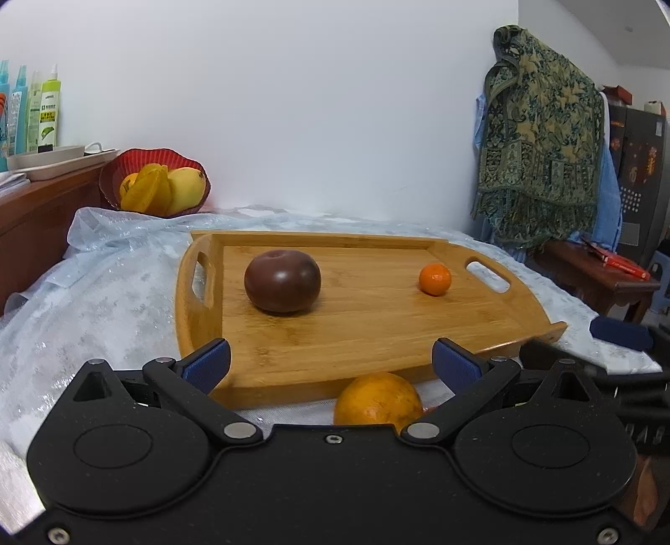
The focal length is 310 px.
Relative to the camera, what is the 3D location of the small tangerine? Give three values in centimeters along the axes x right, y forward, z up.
(11.1, 32.8, -1.7)
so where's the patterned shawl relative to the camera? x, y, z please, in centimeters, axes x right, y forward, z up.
(60.5, 72.9, 31.9)
